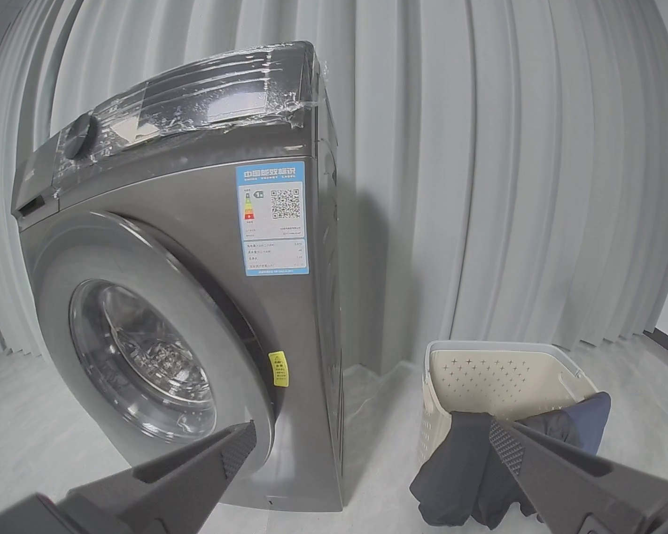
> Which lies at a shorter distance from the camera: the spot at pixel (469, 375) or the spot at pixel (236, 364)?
That's the spot at pixel (236, 364).
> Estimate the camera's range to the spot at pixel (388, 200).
73.1 centimetres.
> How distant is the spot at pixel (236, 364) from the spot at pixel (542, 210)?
It comes to 104.4 centimetres.
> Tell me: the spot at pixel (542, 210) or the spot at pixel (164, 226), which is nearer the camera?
It's the spot at pixel (164, 226).
